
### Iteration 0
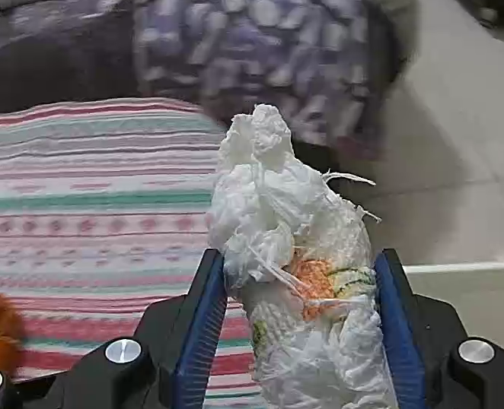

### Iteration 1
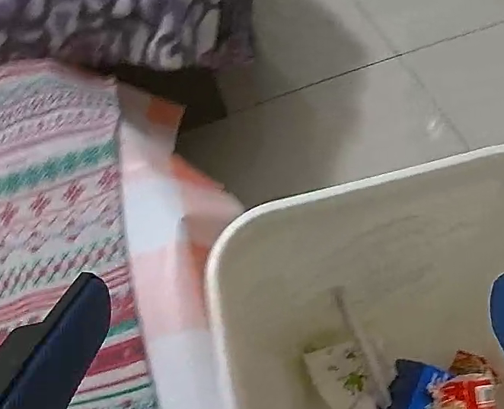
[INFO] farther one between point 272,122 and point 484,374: point 272,122
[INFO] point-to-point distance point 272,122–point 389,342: 35.8 cm
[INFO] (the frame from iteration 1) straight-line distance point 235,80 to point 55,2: 34.8 cm
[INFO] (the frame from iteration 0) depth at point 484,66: 96.1 cm
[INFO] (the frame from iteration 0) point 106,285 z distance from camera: 33.7 cm
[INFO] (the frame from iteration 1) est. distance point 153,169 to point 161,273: 8.5 cm
